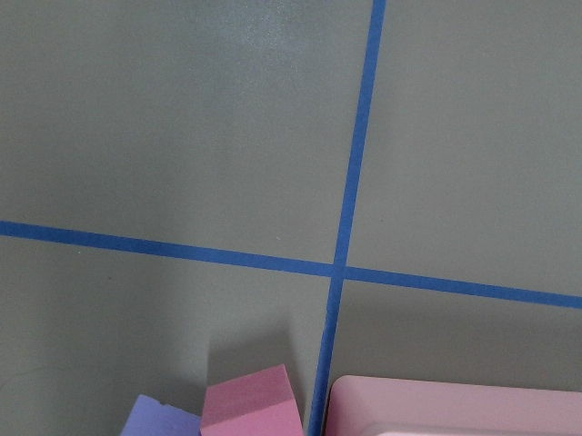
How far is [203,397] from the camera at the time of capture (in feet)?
1.007

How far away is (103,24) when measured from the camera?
289mm

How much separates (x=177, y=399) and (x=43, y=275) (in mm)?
129

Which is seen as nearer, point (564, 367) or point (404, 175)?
point (404, 175)

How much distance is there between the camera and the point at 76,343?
0.964ft

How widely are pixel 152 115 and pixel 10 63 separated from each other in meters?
0.099

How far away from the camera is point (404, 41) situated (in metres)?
0.318

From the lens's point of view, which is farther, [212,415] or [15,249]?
[15,249]

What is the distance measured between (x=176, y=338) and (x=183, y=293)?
1.29 inches

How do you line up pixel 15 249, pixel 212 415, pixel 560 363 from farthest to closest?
pixel 560 363
pixel 15 249
pixel 212 415

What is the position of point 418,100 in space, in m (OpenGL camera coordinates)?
(0.098, 0.089, -0.322)

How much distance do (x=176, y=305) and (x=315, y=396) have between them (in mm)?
125

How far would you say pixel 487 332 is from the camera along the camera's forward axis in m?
0.336

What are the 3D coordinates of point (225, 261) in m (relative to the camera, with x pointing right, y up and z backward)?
(-0.048, -0.033, -0.306)

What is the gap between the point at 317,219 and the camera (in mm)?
314

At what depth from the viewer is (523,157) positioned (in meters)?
0.335

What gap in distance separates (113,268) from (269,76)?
17.7cm

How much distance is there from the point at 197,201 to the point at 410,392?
20.4 centimetres

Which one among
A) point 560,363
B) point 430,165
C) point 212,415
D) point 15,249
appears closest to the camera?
point 212,415

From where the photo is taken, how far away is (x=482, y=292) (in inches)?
13.17

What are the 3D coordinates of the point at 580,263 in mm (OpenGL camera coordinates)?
(239, -39, -346)

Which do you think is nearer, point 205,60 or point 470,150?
point 205,60

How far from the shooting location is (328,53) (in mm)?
311
